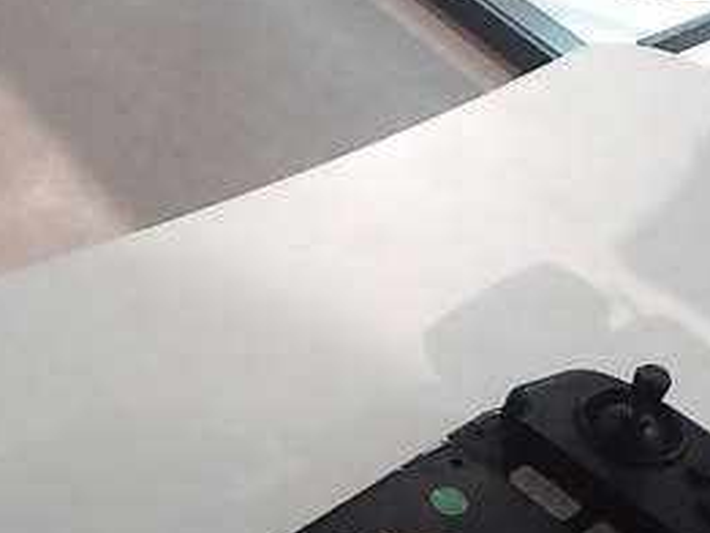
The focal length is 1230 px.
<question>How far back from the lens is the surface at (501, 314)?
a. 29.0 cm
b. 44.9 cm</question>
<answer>b.</answer>
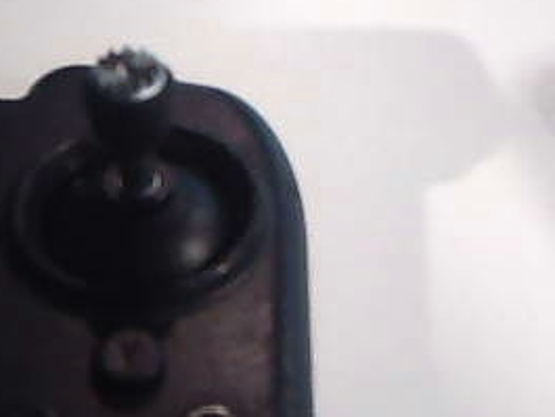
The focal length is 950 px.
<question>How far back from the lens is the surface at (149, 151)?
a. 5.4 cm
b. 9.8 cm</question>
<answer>b.</answer>
